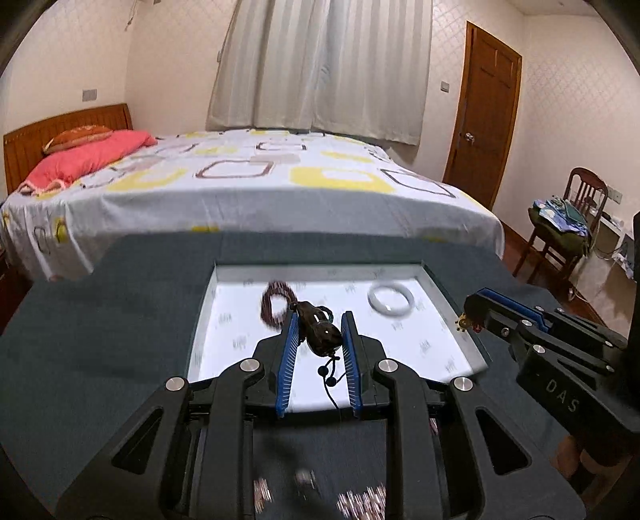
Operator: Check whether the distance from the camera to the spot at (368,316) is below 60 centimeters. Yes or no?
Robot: yes
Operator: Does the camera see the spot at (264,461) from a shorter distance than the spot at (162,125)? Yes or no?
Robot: yes
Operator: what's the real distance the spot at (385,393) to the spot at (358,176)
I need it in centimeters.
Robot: 65.4
